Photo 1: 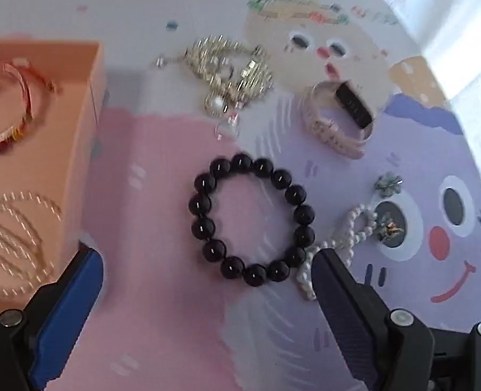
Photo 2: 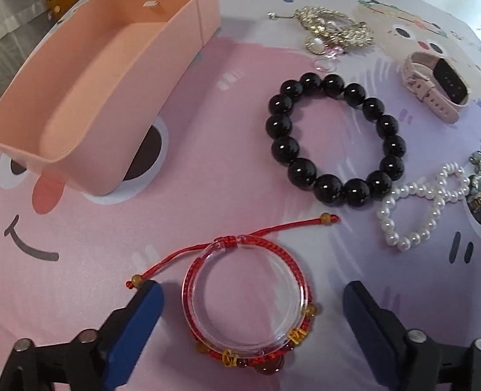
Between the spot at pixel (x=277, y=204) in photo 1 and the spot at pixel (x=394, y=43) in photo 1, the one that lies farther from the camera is the spot at pixel (x=394, y=43) in photo 1.
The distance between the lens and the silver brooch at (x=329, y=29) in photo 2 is 18.8 cm.
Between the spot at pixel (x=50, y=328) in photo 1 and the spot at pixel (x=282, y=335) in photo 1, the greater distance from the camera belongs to the spot at pixel (x=282, y=335) in photo 1.
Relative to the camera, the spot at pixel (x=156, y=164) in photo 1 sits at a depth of 22.0 cm.
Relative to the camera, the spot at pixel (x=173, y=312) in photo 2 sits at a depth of 11.6 cm.
